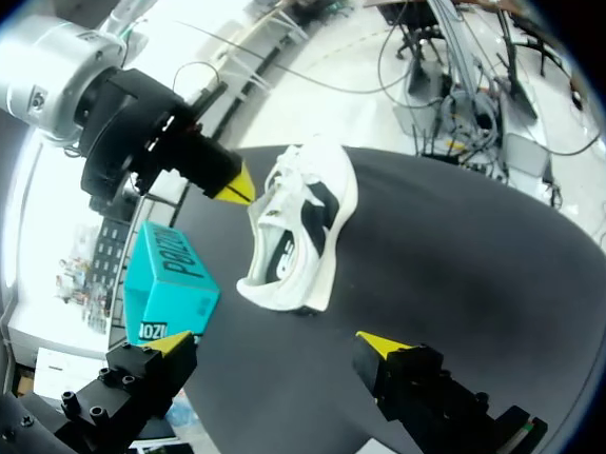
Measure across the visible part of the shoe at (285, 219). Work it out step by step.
True span ≈ 13.4 cm
Edge pixels: (247, 209), (339, 235)
Span in pixels = √((339 - 247)² + (235 - 209)²) = 96 px
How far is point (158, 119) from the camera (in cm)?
10.9
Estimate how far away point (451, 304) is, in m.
0.188
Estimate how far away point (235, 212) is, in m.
0.538
